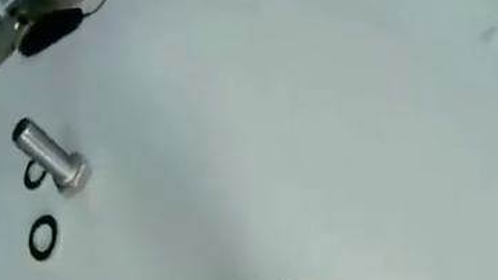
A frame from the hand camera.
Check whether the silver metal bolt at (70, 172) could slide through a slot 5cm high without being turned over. No.
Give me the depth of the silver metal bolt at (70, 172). 16.9cm.
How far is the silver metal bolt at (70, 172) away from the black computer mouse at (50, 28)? 27.5cm.
